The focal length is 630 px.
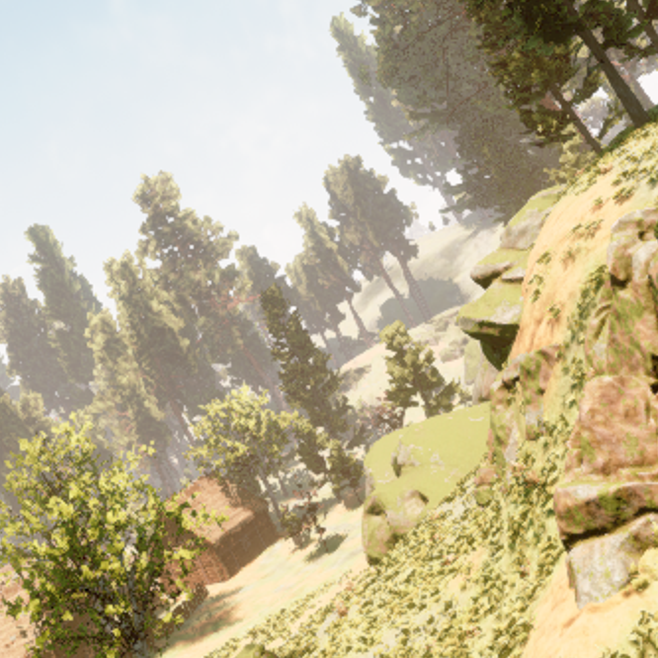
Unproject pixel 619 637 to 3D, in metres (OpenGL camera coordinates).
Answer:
(4.64, -5.11, -11.82)

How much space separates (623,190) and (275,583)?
37704 mm

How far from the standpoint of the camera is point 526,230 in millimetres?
24458

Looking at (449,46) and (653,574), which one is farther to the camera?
(449,46)

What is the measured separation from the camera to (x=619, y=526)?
530 inches

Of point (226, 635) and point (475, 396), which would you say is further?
point (475, 396)

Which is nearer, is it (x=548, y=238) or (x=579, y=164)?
(x=548, y=238)

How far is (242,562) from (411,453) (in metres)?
28.9

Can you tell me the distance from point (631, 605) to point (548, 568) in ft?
12.9

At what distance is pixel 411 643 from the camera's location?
62.6ft

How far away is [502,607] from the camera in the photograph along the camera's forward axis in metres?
17.1

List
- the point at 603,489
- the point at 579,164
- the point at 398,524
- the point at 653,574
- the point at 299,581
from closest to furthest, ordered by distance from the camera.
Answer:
the point at 653,574
the point at 603,489
the point at 398,524
the point at 299,581
the point at 579,164

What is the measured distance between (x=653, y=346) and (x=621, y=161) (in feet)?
25.2

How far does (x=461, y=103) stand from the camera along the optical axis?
7469cm

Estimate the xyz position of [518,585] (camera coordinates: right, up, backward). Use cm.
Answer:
(440, -626, -1689)

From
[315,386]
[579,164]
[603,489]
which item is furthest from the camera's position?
[315,386]

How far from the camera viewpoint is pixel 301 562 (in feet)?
158

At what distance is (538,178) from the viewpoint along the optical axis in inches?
3146

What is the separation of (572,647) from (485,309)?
12.8 meters

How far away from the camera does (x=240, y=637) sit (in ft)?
117

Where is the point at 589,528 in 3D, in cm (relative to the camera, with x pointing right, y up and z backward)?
(489, -387, -1370)

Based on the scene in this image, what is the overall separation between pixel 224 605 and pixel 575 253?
38.6 meters

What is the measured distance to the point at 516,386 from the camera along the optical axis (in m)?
21.3
